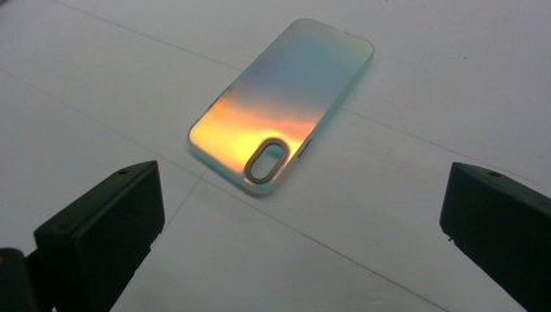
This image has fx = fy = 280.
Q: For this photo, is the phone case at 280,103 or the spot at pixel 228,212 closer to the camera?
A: spot at pixel 228,212
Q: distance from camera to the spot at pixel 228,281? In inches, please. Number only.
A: 6.4
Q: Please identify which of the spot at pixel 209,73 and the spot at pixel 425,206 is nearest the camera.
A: spot at pixel 425,206
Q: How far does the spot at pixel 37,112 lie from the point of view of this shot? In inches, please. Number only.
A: 9.3
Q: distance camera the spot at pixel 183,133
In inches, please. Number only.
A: 8.3
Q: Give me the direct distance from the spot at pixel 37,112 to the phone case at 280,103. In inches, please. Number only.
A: 8.1
